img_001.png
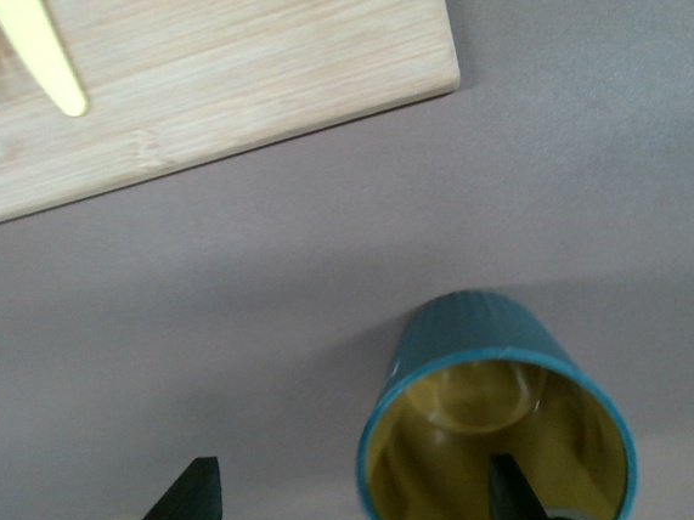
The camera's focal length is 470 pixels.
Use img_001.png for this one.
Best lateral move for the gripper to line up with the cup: right.
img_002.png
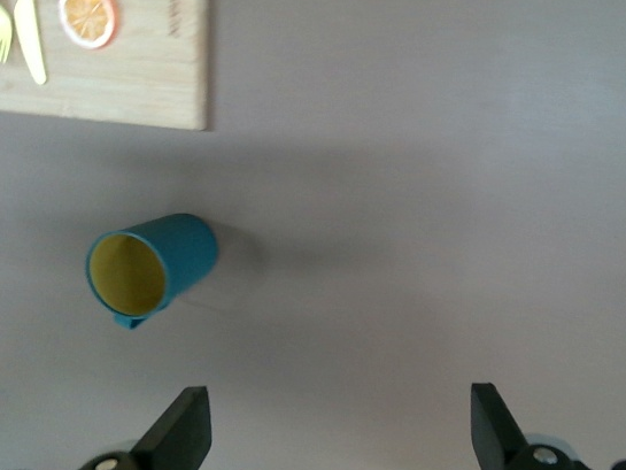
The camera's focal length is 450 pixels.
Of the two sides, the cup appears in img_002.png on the left.
